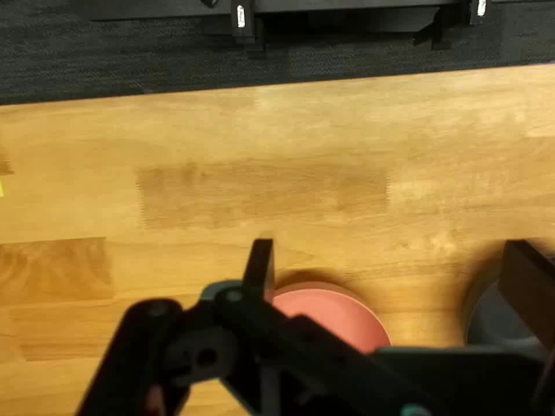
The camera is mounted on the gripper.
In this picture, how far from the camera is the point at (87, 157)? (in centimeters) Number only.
47.2
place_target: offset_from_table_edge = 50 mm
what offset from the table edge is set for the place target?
The place target offset from the table edge is 50 mm.
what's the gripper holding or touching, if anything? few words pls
Nothing that I can see
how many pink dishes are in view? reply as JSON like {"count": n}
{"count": 1}
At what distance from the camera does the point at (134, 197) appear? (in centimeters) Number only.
47.8
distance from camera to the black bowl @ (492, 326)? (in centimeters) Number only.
47.6
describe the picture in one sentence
A wrist-camera view looks down on a wooden tabletop with a pink bowl and a dark round container near the bottom, partly blocked by black gripper parts, and a dark surface beyond the table's edge.
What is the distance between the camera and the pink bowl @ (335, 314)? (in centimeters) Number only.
49.1
